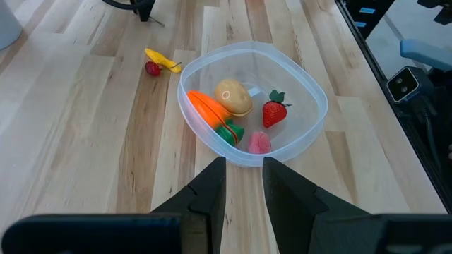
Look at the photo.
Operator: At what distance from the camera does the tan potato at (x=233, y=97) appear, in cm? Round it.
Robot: 28 cm
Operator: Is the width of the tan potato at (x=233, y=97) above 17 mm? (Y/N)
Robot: Y
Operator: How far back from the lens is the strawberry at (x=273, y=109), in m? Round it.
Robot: 0.29 m
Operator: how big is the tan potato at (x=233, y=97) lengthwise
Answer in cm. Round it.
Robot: 6 cm
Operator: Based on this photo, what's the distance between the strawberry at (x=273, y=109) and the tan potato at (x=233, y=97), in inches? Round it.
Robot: 2 in
